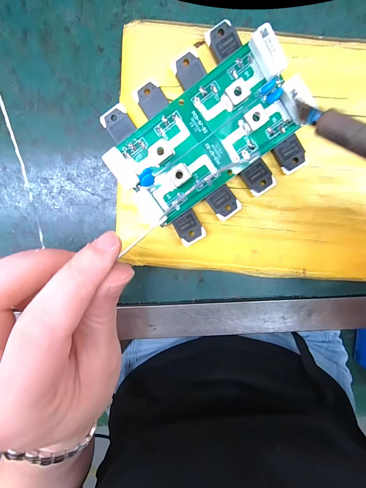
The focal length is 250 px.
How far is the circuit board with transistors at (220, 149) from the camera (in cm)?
14.5
